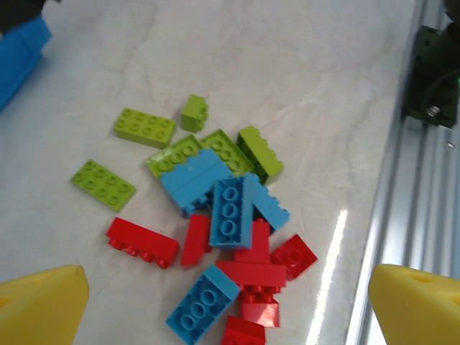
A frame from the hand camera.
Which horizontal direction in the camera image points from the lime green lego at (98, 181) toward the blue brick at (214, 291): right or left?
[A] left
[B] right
B
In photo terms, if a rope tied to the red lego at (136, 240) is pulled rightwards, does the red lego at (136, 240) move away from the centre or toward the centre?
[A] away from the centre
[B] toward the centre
B
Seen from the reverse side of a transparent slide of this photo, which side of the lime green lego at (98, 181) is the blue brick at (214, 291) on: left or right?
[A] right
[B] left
B
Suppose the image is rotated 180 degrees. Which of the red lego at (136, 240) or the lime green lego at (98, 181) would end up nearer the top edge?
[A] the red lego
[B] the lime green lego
A
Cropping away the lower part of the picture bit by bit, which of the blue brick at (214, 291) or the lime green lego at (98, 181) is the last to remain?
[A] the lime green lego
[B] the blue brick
A
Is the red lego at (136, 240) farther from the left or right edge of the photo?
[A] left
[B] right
B
